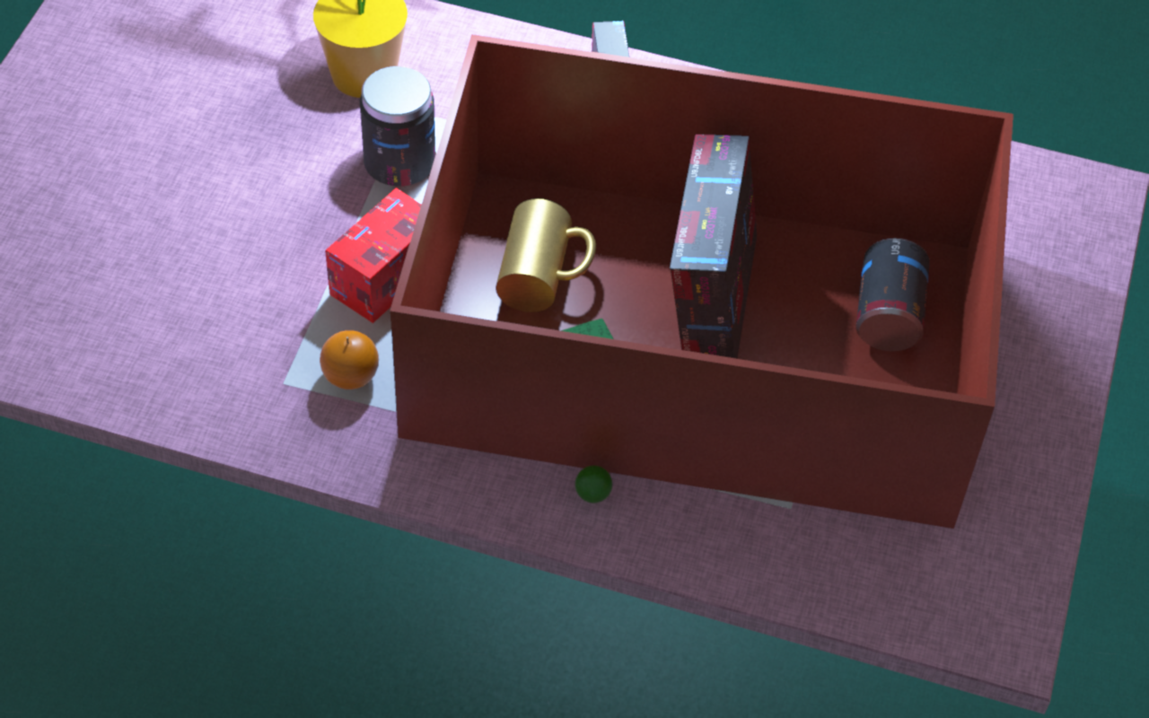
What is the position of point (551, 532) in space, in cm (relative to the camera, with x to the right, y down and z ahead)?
(-2.4, 18.2, 216.5)

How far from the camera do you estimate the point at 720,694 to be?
305.6 centimetres

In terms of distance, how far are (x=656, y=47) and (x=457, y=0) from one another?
0.393 m

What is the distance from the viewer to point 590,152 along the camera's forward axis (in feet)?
7.874

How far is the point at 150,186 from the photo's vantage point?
2437 millimetres

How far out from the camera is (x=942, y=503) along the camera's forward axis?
7.059 ft

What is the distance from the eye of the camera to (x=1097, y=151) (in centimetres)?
374.8

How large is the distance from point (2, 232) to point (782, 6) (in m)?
1.958

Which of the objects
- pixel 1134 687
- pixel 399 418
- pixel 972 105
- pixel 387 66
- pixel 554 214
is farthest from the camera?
pixel 972 105

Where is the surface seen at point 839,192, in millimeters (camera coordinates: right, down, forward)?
(305, -191, 2381)

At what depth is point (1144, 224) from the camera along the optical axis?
11.956 feet

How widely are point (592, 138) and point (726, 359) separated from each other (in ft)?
1.477

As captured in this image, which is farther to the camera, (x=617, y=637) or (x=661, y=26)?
(x=661, y=26)

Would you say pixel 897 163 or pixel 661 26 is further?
pixel 661 26

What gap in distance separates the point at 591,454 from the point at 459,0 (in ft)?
6.303

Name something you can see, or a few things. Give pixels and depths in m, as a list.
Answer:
- can (893, 294): 2.275 m
- box (714, 246): 2.184 m

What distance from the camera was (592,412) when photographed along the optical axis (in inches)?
83.90

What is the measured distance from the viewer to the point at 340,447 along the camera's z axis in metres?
2.221
